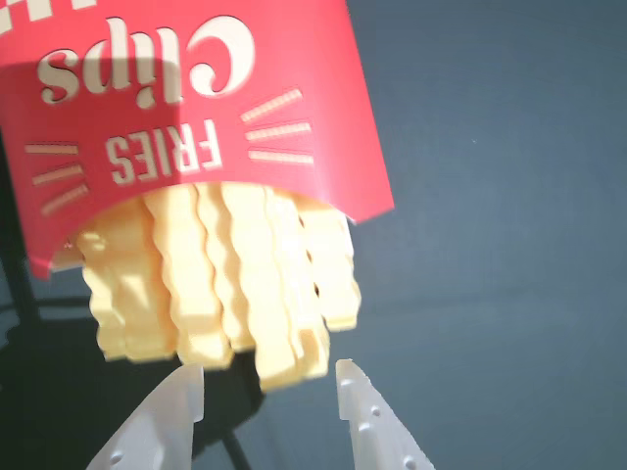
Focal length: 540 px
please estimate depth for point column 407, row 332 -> 170 mm
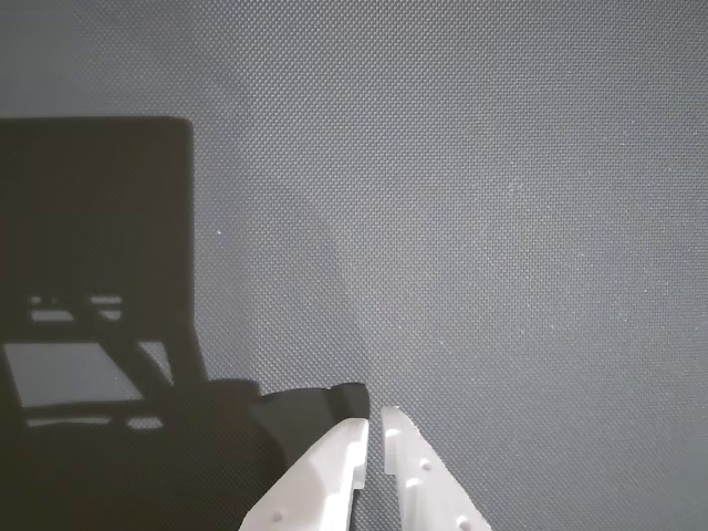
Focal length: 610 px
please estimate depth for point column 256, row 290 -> 132 mm
